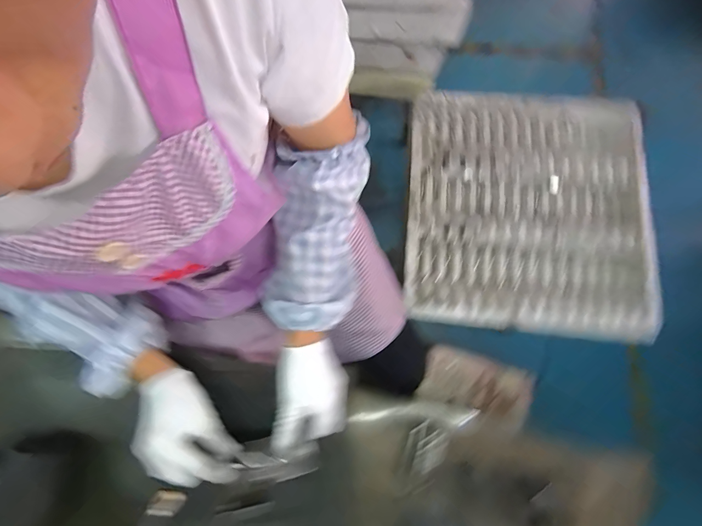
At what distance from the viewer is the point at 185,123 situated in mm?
211

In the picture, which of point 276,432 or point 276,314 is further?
point 276,314

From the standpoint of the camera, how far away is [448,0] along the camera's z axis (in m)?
0.609

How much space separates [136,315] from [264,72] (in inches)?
12.85

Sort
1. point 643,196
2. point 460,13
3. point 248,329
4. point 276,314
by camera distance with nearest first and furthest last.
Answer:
point 276,314
point 248,329
point 460,13
point 643,196

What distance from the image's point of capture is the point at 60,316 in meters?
0.355

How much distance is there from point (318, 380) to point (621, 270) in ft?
2.498

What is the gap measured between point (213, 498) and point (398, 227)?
1074 mm

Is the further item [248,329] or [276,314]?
[248,329]

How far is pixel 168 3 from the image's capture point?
0.551 ft

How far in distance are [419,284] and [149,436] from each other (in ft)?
1.802

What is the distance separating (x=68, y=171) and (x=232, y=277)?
0.750 ft

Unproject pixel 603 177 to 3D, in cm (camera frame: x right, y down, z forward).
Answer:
(61.7, -21.0, 79.3)

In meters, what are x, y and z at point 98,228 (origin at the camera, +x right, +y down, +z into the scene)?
(-0.168, -0.023, 0.216)

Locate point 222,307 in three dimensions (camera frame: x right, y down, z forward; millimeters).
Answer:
(-187, 64, 474)

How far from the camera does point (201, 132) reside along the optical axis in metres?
0.221

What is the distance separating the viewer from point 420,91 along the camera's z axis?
2.613ft

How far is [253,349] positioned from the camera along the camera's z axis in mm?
589

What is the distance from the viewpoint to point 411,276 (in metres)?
0.728

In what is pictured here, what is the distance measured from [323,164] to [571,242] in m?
0.690

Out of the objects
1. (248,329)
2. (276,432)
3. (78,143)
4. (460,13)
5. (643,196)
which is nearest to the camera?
(78,143)

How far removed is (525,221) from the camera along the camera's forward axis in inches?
29.47
